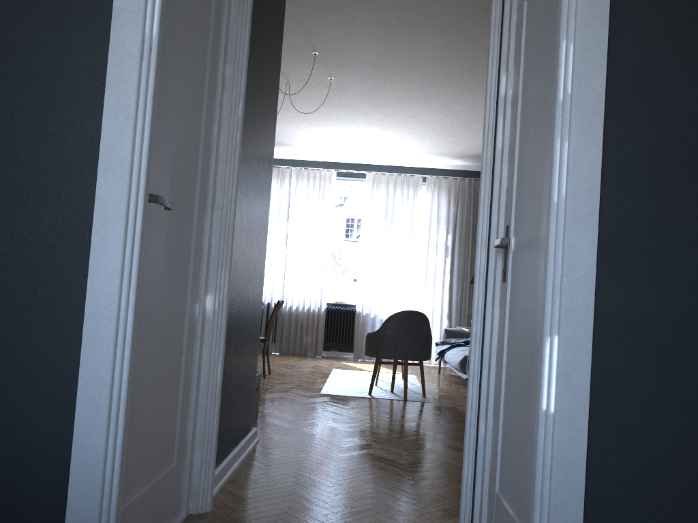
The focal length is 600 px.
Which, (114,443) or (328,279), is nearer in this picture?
(114,443)

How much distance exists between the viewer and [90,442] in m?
1.40

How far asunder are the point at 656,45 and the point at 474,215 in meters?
7.53

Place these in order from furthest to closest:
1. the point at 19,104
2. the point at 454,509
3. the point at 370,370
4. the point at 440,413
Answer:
the point at 370,370
the point at 440,413
the point at 454,509
the point at 19,104

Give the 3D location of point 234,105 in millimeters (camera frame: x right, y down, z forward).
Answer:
(-454, -658, 2404)

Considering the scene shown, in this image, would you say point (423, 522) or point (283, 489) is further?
point (283, 489)

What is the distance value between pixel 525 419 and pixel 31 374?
4.46 ft

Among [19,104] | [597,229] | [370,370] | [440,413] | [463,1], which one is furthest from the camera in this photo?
[370,370]

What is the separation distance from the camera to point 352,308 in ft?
29.8

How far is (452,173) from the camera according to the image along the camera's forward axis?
913 cm

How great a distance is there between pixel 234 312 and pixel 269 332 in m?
3.54

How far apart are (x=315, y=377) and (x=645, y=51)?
18.0 ft

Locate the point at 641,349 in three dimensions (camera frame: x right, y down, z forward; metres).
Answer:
(0.68, 0.18, 1.40)

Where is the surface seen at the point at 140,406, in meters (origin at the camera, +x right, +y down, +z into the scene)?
(-0.62, 0.40, 1.80)

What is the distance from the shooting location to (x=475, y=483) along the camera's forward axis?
89.9 inches

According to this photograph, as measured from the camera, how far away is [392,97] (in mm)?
6283

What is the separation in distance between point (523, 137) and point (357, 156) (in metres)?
7.00

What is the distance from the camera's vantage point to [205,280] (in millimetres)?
2307

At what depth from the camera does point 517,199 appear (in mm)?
2120

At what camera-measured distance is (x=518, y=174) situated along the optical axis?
84.1 inches

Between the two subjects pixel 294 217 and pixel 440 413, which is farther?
pixel 294 217

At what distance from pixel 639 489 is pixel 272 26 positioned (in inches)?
112

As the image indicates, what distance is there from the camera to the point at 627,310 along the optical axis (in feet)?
4.60
